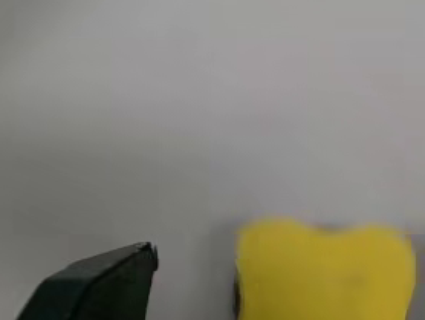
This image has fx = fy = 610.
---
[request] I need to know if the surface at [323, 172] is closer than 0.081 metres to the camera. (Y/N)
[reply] N
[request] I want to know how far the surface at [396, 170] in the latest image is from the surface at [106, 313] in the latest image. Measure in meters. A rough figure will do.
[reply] Between the surface at [396, 170] in the latest image and the surface at [106, 313] in the latest image, the distance is 0.08 metres.
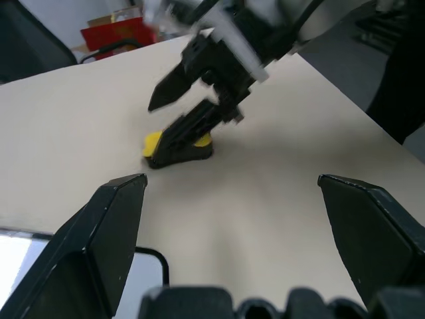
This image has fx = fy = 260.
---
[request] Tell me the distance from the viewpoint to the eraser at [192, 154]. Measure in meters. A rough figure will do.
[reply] The scene depth at the eraser at [192, 154] is 0.26 metres.
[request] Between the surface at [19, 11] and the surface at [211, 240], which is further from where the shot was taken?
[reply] Of the two, the surface at [211, 240] and the surface at [19, 11], the farther is the surface at [19, 11].
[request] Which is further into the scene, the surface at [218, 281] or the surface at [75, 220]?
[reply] Comparing the surface at [75, 220] and the surface at [218, 281], the more distant object is the surface at [218, 281].
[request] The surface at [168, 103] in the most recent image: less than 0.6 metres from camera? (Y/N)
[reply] Y
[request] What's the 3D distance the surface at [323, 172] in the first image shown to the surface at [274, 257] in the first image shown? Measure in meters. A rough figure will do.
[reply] The estimated distance from the surface at [274, 257] in the first image shown to the surface at [323, 172] in the first image shown is 0.03 metres.
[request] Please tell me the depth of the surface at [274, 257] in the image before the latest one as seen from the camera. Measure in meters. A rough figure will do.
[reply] The depth of the surface at [274, 257] in the image before the latest one is 0.12 metres.
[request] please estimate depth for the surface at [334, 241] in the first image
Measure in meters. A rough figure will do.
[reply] The range from the camera to the surface at [334, 241] in the first image is 0.12 metres.
